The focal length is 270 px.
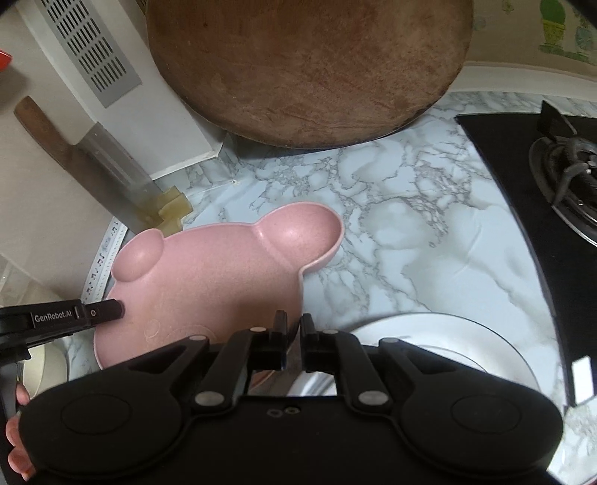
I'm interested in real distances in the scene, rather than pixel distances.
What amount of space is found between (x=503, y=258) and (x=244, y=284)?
0.241 m

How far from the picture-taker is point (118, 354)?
18.0cm

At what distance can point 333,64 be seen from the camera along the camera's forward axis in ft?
0.861

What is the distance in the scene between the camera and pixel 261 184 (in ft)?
1.250

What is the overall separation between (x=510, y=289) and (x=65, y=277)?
0.479 metres

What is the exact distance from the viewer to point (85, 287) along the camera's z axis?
0.925 feet

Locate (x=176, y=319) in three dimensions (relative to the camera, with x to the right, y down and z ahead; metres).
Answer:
(-0.093, 0.053, 0.206)

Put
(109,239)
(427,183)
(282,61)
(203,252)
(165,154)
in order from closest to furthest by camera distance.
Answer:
(203,252) → (282,61) → (427,183) → (109,239) → (165,154)

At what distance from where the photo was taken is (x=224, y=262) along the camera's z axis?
21.1 centimetres

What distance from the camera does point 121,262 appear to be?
22.5 centimetres

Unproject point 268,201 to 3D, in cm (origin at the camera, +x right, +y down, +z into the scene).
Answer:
(-3.1, -6.7, 35.6)

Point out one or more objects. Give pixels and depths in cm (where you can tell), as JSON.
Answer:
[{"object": "marble counter", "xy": [410, 231], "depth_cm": 26.4}, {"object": "black stove", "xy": [552, 179]}, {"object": "white plate", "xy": [448, 343], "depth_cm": 17.2}]

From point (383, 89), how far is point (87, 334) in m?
0.547

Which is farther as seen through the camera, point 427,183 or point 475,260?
point 427,183

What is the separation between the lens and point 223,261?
212 millimetres

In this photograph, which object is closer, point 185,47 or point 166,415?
point 166,415

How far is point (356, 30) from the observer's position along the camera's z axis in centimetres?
22.3

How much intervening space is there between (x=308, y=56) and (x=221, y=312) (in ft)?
0.912
